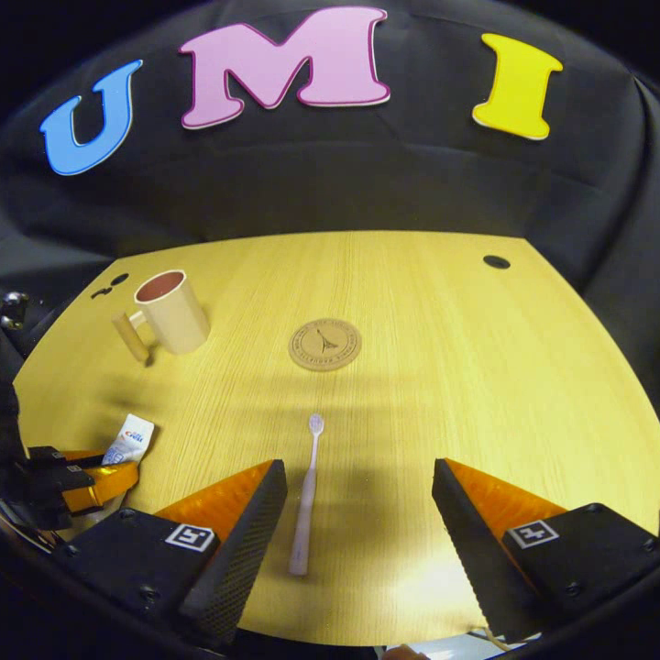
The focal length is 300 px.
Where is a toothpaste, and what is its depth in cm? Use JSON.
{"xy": [128, 439], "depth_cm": 24.2}
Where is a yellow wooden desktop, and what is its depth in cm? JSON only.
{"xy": [491, 386], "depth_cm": 30.6}
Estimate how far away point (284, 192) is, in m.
0.516
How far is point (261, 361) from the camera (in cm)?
35.0
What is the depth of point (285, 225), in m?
0.591
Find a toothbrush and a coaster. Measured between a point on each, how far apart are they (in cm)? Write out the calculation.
Toothbrush: pixel (306, 495), depth: about 22.0 cm
Coaster: pixel (324, 344), depth: about 36.9 cm
Difference across the image: about 14.5 cm
Depth difference = 36.9 - 22.0 = 14.9 cm
Distance = sqrt(difference across the image^2 + depth difference^2) = sqrt(14.5^2 + 14.9^2) = 20.8 cm
